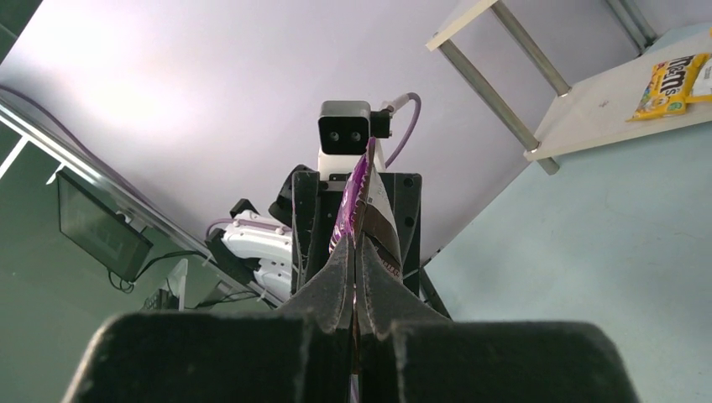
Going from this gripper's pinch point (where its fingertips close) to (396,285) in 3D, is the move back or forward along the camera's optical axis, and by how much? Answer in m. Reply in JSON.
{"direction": "back", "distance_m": 0.057}

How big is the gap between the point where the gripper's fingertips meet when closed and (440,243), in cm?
78.9

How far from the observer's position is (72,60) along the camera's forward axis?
2.357 feet

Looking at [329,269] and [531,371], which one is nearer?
[531,371]

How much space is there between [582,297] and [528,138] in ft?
1.04

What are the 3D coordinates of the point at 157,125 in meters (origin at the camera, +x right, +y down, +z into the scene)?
(-0.432, -0.163, 0.770)

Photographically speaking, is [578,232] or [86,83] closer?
[578,232]

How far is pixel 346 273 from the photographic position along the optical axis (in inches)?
3.94

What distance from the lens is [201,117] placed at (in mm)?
772

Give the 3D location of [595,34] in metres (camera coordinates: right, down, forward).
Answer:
(0.519, -0.366, 0.785)

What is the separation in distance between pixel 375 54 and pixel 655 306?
0.63 m

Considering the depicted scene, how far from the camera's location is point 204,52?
2.408 ft

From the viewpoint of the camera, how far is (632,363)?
1.252ft

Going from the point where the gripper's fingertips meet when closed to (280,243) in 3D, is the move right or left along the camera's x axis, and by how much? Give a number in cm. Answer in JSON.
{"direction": "left", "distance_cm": 10.9}

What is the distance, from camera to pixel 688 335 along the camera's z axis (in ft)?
1.19

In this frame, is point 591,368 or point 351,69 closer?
point 591,368

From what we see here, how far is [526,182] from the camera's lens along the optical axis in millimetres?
746

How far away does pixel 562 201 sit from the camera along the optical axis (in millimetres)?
628

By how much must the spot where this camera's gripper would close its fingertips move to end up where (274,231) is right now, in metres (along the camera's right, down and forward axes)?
(-0.121, 0.026, 0.373)

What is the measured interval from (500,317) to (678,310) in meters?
0.23

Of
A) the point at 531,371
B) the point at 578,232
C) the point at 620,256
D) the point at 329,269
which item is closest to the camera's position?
the point at 531,371

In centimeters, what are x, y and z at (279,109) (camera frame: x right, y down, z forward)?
(-17.2, -19.9, 78.0)

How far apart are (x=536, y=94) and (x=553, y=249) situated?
0.41 metres

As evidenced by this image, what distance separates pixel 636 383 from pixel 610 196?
291mm

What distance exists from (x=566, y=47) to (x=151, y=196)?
983 mm

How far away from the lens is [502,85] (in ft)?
2.63

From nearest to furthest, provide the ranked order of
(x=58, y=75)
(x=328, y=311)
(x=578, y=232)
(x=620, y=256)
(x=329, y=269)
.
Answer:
1. (x=328, y=311)
2. (x=329, y=269)
3. (x=620, y=256)
4. (x=578, y=232)
5. (x=58, y=75)
